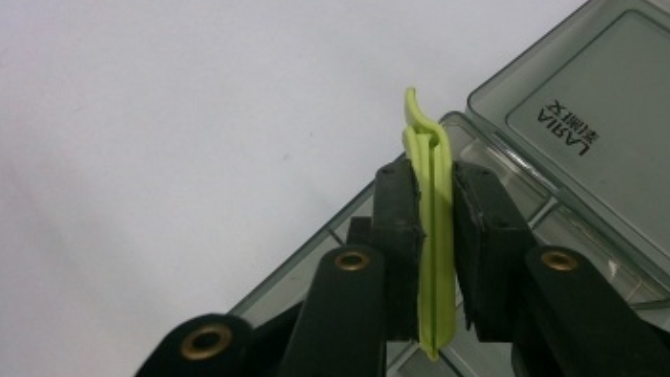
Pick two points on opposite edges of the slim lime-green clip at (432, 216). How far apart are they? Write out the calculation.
Real size ≈ 4.8 cm
Endpoints: (424, 116), (443, 345)
Size in the image = √((443 - 424)² + (345 - 116)²) = 230 px
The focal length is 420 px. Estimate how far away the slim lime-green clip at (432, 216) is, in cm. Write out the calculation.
Depth = focal length × real size / size in the image = 420 × 4.8 / 230 = 8.8 cm
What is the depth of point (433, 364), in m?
0.162
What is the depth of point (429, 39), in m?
0.221
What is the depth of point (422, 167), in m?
0.091
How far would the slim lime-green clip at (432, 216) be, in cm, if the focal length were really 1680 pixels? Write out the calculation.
Depth = focal length × real size / size in the image = 1680 × 4.8 / 230 = 35.1 cm
